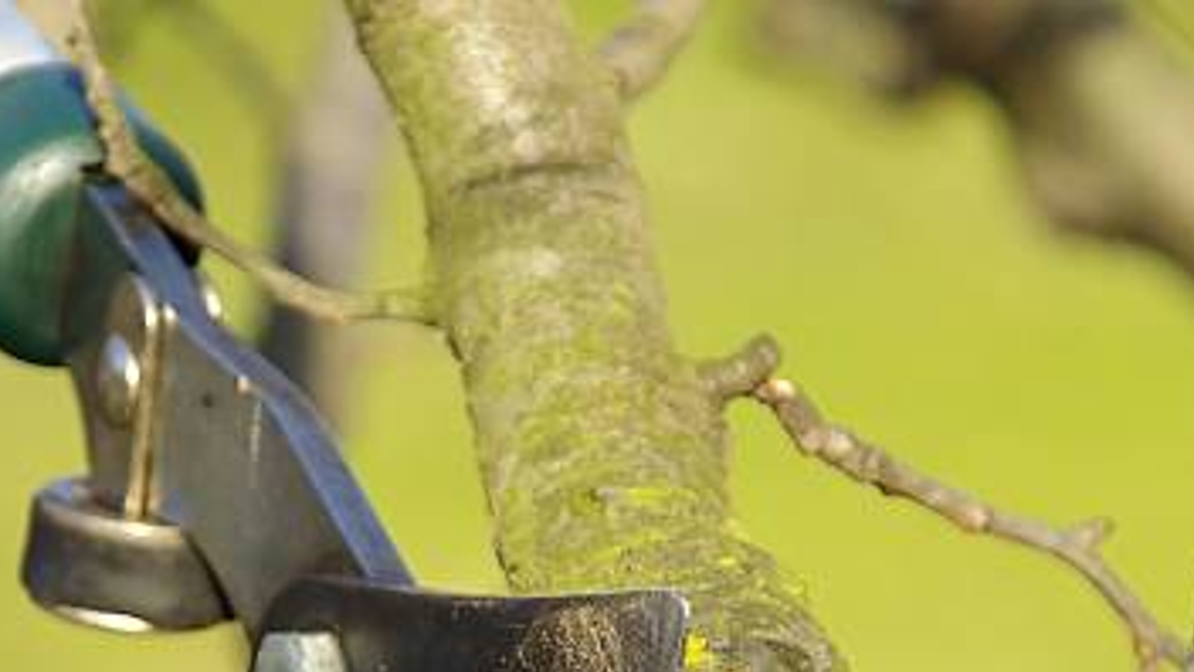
camera to the green rubber handle grip at (22,208) distance pls
No need to be exact. -> 698 millimeters
The spot at pixel (5,269): less than 1100 millimeters from camera? Yes or no? -> yes
how far away is the spot at pixel (395,639) from the camera in this shot
No need to be exact. -> 620 millimeters
What's the 3D distance the green rubber handle grip at (22,208) to the spot at pixel (395,639)? No need to be exact. -> 116 millimeters
If you stretched a string from the spot at pixel (510,463) straight to the spot at pixel (5,269), how long would it be? No need to be exact. -> 105 millimeters
